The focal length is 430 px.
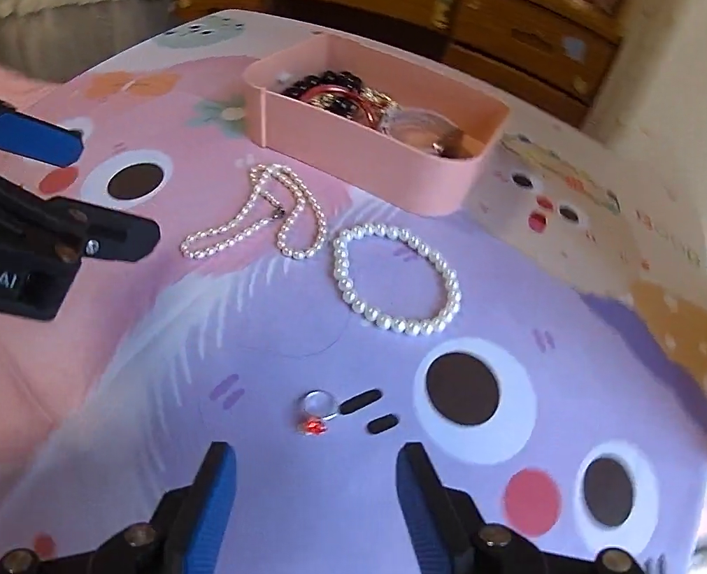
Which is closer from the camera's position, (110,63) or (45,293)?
(45,293)

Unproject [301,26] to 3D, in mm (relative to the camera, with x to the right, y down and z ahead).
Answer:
(-57, -330, 464)

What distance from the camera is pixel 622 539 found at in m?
0.159

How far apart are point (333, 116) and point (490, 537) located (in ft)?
0.768

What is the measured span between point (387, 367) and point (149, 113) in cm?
28.9

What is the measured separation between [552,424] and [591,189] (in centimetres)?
23.4

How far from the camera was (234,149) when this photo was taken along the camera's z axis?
0.949 ft

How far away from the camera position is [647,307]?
0.258 m

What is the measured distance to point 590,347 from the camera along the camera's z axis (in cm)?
22.7

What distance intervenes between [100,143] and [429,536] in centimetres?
34.4

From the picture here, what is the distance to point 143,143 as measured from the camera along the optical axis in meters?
0.287

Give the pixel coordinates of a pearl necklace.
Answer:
(266, 217)

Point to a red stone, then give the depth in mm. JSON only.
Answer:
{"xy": [315, 412], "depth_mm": 182}

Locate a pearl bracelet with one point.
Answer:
(395,280)

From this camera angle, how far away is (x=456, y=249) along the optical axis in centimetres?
25.5

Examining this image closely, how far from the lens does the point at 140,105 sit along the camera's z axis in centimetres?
32.2

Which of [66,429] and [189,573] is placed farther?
[66,429]

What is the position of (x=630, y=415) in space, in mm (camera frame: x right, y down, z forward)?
(163, 68, 203)

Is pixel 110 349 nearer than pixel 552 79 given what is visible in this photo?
Yes

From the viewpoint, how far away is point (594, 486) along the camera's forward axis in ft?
0.577

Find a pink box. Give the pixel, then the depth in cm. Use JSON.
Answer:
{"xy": [426, 168], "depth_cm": 23.8}
